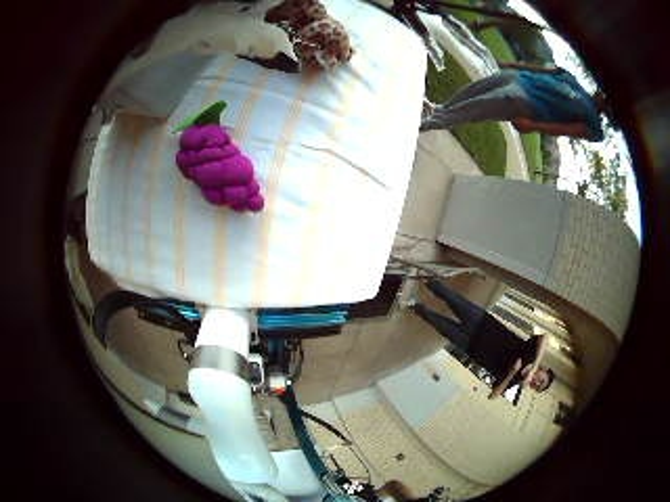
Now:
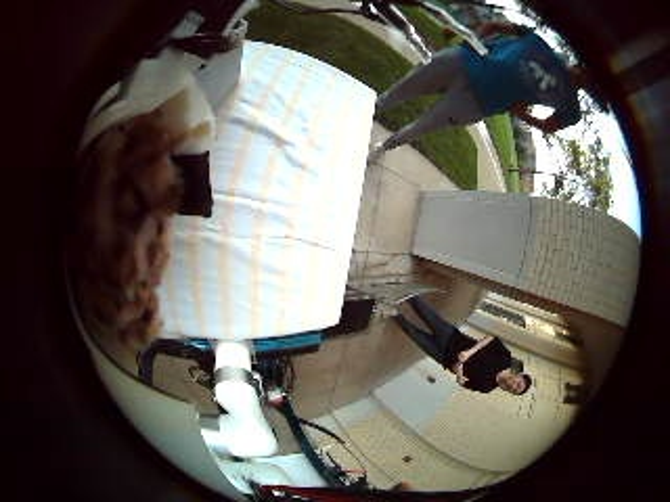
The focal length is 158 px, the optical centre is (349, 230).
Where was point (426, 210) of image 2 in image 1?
[456, 195]
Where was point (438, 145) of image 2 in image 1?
[471, 130]
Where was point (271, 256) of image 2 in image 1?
[300, 175]
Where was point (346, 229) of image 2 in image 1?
[399, 166]
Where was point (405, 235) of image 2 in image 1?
[432, 219]
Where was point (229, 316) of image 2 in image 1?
[224, 265]
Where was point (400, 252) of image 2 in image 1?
[426, 237]
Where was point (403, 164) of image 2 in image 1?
[437, 146]
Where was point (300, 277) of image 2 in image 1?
[338, 216]
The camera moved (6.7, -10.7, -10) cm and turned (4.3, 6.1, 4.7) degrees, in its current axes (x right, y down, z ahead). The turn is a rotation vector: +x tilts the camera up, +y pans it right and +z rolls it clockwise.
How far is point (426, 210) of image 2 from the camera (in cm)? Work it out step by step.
Same point in image 1: (456, 195)
Lens distortion: too large to triangulate
Depth ≈ 168.6 cm
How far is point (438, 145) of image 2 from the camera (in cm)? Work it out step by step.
Same point in image 1: (471, 130)
Lens distortion: too large to triangulate
Depth ≈ 177.6 cm
